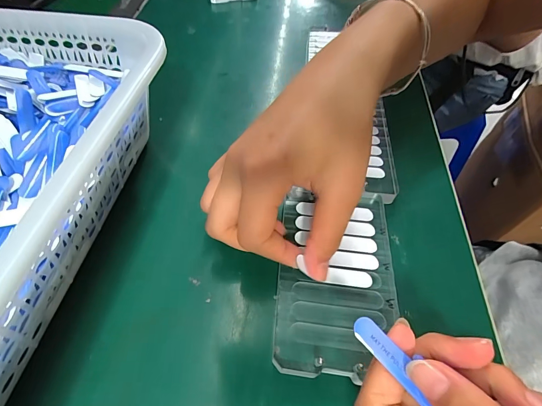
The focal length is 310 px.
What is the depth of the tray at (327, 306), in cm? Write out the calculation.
Endpoints: (367, 194), (356, 385)
Real size ~ 12.0 cm
Apparent size = sqrt((367 - 356)**2 + (385 - 194)**2) = 191 px
Depth = focal length * real size / apparent size = 310 * 12.0 / 191 = 19.5 cm
